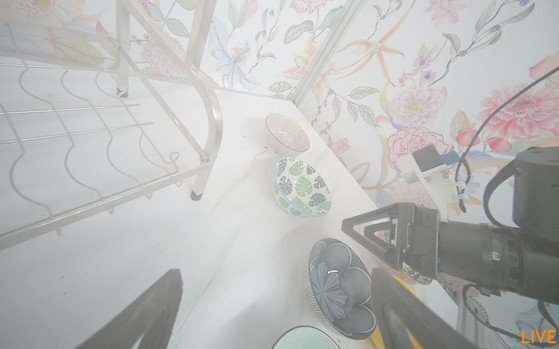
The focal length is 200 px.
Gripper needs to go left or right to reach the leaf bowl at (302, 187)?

right

